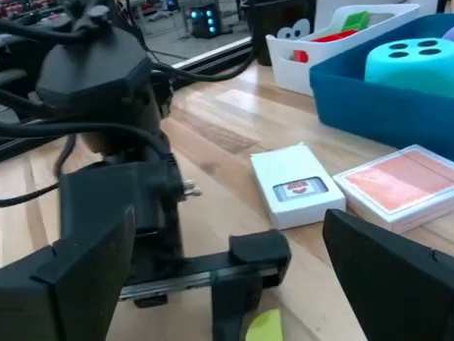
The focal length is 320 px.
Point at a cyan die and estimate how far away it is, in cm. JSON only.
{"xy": [414, 64], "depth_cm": 29.2}
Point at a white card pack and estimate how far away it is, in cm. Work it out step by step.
Position in the image: (301, 192)
Opposite edges: (264, 195), (327, 173)
Apparent span = sqrt((327 - 264)^2 + (195 - 173)^2) = 67 px
Physical span ≈ 6.0 cm
Depth = focal length * physical span / apparent span = 320 * 6.0 / 67 = 28.7 cm
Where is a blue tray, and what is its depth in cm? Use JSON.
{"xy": [397, 116], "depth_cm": 30.2}
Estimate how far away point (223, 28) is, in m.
5.244
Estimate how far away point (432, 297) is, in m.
0.063
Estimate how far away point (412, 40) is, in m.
0.335
